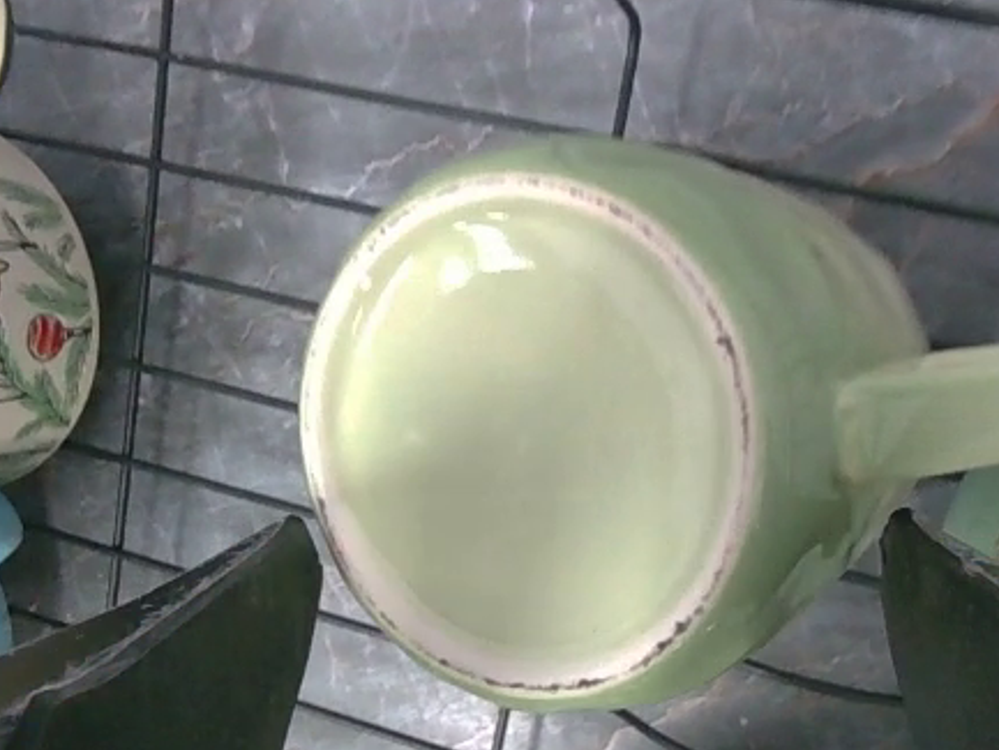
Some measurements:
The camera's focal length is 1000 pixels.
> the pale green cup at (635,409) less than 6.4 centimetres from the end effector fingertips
Yes
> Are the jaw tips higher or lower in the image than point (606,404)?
Lower
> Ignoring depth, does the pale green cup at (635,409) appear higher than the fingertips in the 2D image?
Yes
